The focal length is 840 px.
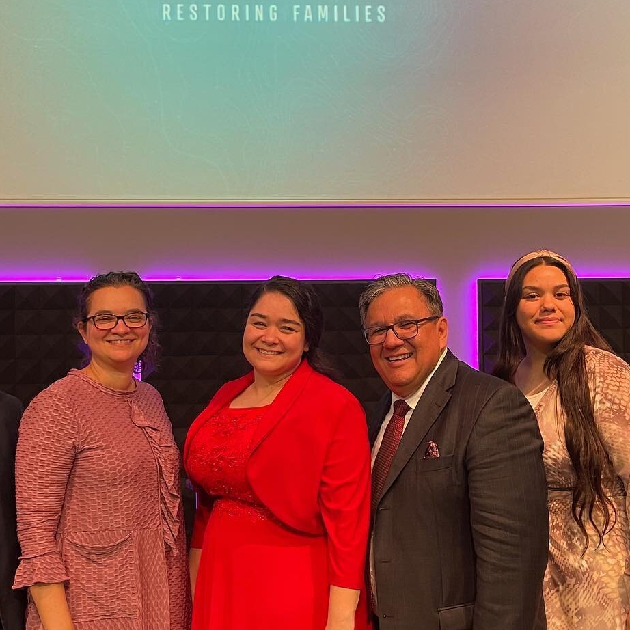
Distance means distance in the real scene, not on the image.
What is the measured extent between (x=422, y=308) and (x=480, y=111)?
2001 mm

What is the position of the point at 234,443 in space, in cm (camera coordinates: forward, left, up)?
(215, 21, -33)

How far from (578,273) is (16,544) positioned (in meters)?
2.83

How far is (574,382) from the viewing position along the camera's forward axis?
6.97 ft

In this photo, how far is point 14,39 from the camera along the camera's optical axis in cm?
371

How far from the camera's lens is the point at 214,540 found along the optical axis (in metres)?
2.17

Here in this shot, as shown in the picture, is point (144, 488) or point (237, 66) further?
point (237, 66)

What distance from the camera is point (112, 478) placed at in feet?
6.98

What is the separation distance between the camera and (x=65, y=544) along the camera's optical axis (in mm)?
2116

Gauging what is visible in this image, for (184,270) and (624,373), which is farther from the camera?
(184,270)

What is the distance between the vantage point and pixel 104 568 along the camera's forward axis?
211 centimetres

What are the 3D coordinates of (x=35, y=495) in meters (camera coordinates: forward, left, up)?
(2.08, 0.69, -0.44)

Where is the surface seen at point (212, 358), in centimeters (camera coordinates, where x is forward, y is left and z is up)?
(384, 47, -20)

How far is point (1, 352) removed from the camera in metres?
3.76

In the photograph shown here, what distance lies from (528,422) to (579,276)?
2.15m

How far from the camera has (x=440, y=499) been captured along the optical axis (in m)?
2.03

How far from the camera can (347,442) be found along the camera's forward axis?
2.09 meters

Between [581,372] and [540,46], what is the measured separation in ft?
7.35

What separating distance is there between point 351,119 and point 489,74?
677 mm

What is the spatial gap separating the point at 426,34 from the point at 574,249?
1.23m

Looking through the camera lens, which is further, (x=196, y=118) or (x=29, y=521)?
(x=196, y=118)
